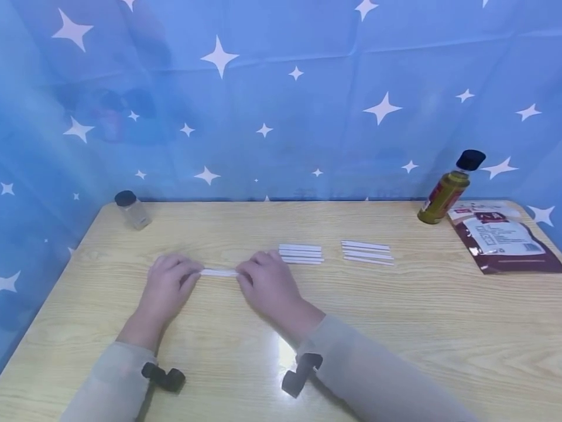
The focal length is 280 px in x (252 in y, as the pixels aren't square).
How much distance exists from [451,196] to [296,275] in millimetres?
343

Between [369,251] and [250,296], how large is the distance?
265mm

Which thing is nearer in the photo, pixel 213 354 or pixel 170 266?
pixel 213 354

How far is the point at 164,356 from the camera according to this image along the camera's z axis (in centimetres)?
43.6

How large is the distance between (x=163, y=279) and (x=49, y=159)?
359 millimetres

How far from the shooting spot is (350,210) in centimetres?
66.8

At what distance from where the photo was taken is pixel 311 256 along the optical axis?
0.577m

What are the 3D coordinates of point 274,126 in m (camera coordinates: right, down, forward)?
(-0.014, -0.182, 0.543)

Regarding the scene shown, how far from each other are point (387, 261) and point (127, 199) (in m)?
0.554

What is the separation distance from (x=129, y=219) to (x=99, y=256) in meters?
0.109

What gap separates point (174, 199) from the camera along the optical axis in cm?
68.5

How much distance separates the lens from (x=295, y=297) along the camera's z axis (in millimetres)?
469

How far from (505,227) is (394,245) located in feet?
0.706

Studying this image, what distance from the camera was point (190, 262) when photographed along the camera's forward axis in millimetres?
525

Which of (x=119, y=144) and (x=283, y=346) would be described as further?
(x=119, y=144)

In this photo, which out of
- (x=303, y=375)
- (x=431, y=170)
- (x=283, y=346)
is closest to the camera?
(x=303, y=375)

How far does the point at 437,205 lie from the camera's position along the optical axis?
0.611 meters

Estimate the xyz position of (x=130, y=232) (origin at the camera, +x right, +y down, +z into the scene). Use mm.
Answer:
(-356, 57, 613)

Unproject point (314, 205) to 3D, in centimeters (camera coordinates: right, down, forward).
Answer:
(7.9, -1.4, 68.4)

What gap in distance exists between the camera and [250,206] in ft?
2.204

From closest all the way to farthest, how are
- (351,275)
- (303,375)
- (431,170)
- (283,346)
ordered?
(303,375)
(283,346)
(351,275)
(431,170)

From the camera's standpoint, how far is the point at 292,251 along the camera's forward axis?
0.580m

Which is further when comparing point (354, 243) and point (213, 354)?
point (354, 243)
